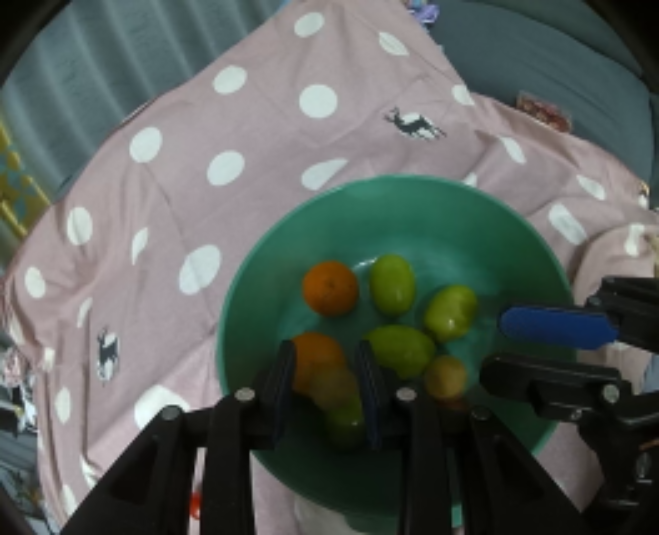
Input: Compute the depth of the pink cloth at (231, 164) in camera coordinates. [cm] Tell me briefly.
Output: 37.0 centimeters from the camera.
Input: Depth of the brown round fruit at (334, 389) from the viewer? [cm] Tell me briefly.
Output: Looks like 13.9 centimeters.
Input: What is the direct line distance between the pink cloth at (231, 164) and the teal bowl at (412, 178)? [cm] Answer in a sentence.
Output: They're about 32.4 centimeters apart.
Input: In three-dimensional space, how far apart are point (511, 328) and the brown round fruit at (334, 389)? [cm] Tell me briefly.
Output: Around 10.1 centimeters, point to point.
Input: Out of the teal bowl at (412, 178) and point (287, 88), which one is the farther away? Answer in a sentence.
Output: Point (287, 88) is the farther one.
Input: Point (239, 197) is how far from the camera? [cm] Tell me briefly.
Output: Depth: 33.6 centimeters.
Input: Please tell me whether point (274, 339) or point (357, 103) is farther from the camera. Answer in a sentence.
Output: Point (357, 103) is the farther one.
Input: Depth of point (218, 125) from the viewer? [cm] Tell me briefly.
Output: Estimated at 36.0 centimeters.
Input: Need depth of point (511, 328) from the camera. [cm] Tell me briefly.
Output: 8.8 centimeters, roughly.
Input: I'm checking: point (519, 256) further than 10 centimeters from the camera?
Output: Yes.
